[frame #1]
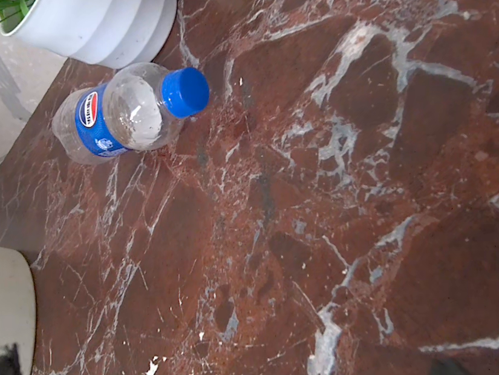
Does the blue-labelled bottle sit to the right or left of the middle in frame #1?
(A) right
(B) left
(B) left
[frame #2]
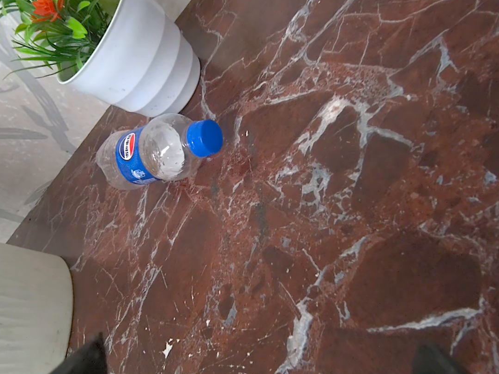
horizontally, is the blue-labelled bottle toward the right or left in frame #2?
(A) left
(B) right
(A) left
